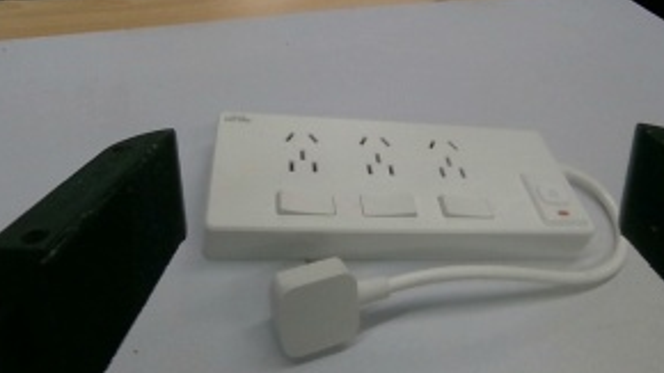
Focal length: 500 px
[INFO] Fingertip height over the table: 14.4 cm.
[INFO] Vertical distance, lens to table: 21.7 cm.
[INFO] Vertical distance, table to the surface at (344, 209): 2.4 cm.
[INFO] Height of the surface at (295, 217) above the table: 2.3 cm.
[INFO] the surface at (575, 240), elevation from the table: 1.7 cm.
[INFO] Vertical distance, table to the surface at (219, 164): 2.4 cm.
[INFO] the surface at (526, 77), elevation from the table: 0.0 cm.
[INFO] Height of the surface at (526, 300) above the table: 0.0 cm.
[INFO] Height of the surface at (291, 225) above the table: 2.3 cm.
